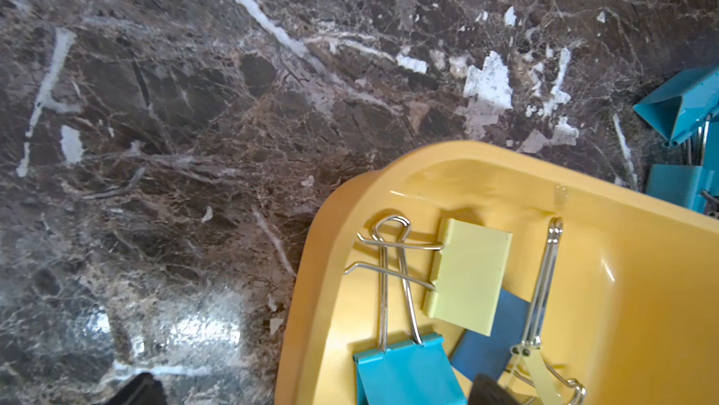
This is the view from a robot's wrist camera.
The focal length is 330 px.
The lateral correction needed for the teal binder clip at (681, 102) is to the right.
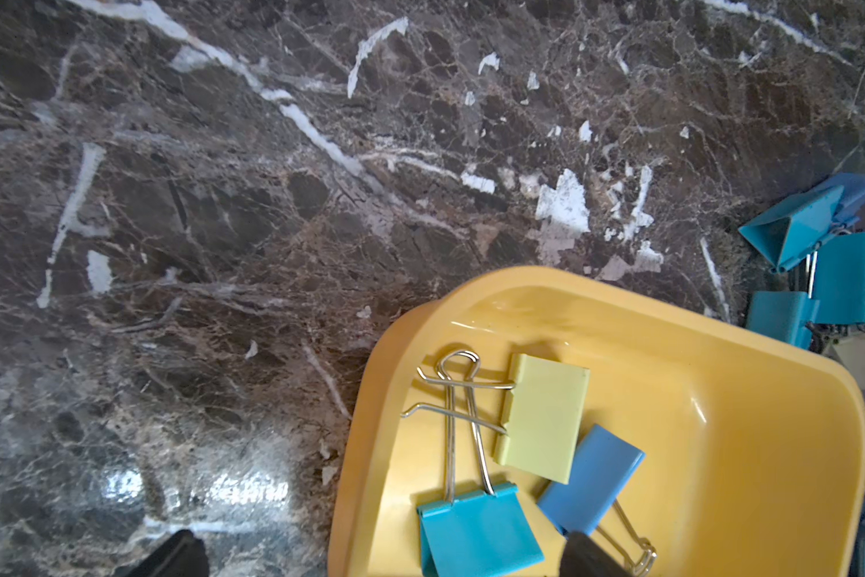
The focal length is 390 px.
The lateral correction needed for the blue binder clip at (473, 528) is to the right.
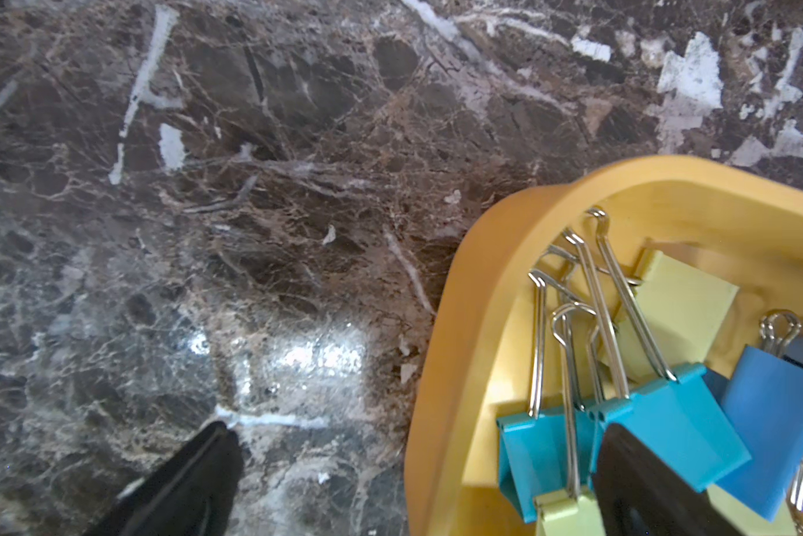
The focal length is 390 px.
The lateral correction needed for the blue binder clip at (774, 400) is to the right.
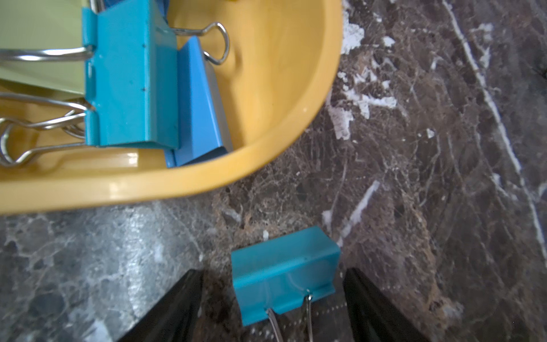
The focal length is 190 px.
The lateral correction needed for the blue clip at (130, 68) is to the left.
